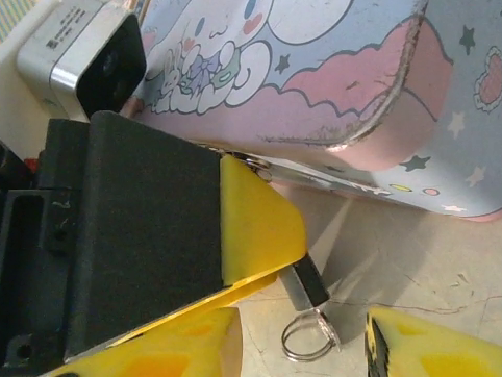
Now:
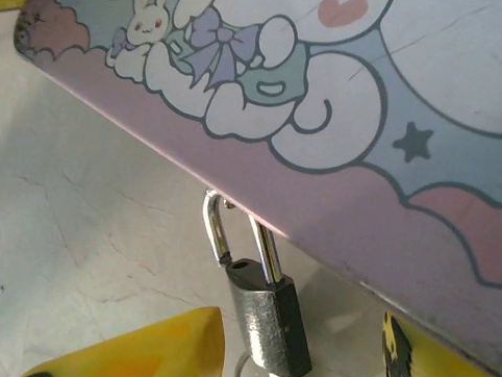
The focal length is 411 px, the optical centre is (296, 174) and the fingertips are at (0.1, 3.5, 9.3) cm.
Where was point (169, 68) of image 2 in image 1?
[180, 95]
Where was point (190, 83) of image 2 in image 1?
[190, 97]
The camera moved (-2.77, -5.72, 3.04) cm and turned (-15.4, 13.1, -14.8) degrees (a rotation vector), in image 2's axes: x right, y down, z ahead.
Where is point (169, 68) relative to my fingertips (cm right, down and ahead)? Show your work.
Match in image 1: (180, 95)
Lens distortion: small
Corrected for the turn = (180, 95) rotated by (15.4, -13.1, 14.8) degrees = (96, -91)
Parallax in y = -91 − 68 = -159 px
Pixels from centre = -91 − 174 = -265 px
Depth = (focal length × move down − pixels from centre × move ahead) ÷ parallax = (411 × (-5.72) − (-265) × 3.04) ÷ (-159) = (-2350.92 − (-805.6)) ÷ (-159) = -1545.32 ÷ (-159) = 9.7 cm
Right of the camera = (x − centre x) × depth ÷ focal length = (169 − 296) × 9.7 ÷ 411 = -3.0 cm
Down from the camera = (y − centre y) × depth ÷ focal length = (68 − 174) × 9.7 ÷ 411 = -2.5 cm
Offset = (right, down, depth) − fingertips = (-3.0, -2.5, 9.7) − (0.1, 3.5, 9.3) = (-3.1, -6.0, 0.4) cm
Between the fingers? no
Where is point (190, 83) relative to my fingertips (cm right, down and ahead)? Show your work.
Match in image 1: (190, 97)
Lens distortion: small
Corrected for the turn = (190, 97) rotated by (15.4, -13.1, 14.8) degrees = (109, -84)
Parallax in y = -84 − 83 = -167 px
Pixels from centre = -84 − 174 = -258 px
Depth = (focal length × move down − pixels from centre × move ahead) ÷ parallax = (411 × (-5.72) − (-258) × 3.04) ÷ (-167) = (-2350.92 − (-784.32)) ÷ (-167) = -1566.6 ÷ (-167) = 9.4 cm
Right of the camera = (x − centre x) × depth ÷ focal length = (190 − 296) × 9.4 ÷ 411 = -2.4 cm
Down from the camera = (y − centre y) × depth ÷ focal length = (83 − 174) × 9.4 ÷ 411 = -2.1 cm
Offset = (right, down, depth) − fingertips = (-2.4, -2.1, 9.4) − (0.1, 3.5, 9.3) = (-2.5, -5.6, 0.1) cm
Between the fingers? no
